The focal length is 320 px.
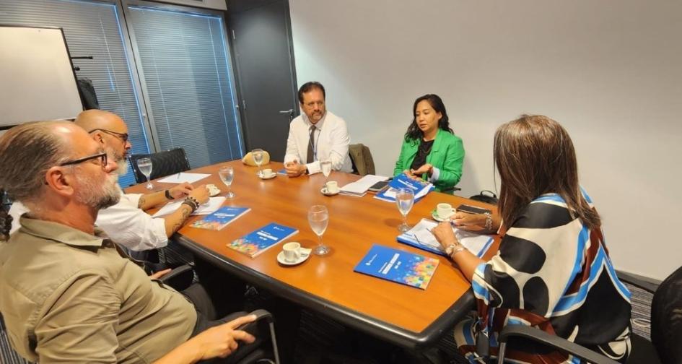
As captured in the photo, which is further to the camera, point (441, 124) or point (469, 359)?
point (441, 124)

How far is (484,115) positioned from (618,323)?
214 centimetres

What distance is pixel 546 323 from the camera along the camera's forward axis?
1.00 m

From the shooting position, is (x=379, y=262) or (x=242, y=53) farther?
(x=242, y=53)

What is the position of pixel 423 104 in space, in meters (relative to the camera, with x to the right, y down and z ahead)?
(0.63, -0.60, 2.50)

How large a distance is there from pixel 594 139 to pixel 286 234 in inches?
94.1

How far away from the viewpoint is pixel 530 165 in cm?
104

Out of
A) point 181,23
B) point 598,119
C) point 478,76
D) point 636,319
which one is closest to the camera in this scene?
point 636,319

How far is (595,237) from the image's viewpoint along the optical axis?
99 centimetres

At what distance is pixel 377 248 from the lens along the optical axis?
49.4 inches

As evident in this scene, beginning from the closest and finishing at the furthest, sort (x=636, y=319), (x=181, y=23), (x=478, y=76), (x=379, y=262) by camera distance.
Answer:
(x=379, y=262), (x=636, y=319), (x=478, y=76), (x=181, y=23)

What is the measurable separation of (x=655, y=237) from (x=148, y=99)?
5322mm

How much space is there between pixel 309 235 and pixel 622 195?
7.86 ft

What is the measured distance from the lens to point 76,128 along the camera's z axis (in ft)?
3.30

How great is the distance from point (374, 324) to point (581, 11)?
8.57 feet

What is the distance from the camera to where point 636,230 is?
7.75 feet

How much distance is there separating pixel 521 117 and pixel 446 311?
68 centimetres

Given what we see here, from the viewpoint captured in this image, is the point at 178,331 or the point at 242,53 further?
the point at 242,53

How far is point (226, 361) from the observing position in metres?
1.17

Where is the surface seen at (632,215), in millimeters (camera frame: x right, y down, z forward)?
(2116, 244, 2354)

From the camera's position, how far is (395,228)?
1.41 m

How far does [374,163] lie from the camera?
147 inches

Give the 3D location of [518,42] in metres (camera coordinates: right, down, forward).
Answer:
(1.40, -1.10, 2.55)
